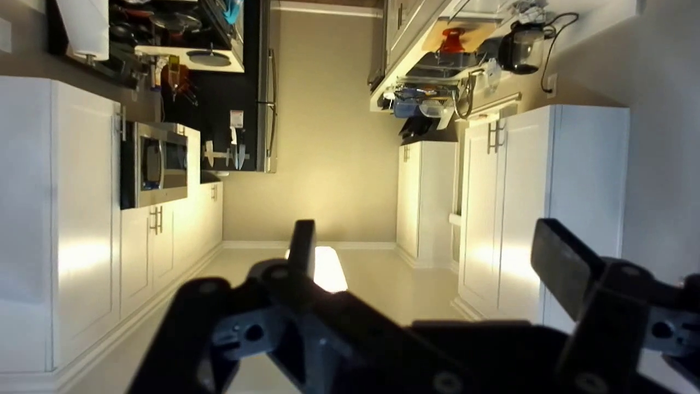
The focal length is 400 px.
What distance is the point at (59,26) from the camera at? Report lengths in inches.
About 72.6 in from the camera.
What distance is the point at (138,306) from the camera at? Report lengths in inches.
About 83.3 in from the camera.
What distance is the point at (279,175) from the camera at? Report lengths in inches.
About 169.5 in from the camera.
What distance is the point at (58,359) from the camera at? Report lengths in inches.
About 56.6 in from the camera.
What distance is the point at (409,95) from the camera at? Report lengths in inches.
About 140.1 in from the camera.
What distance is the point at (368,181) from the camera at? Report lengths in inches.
About 175.7 in from the camera.
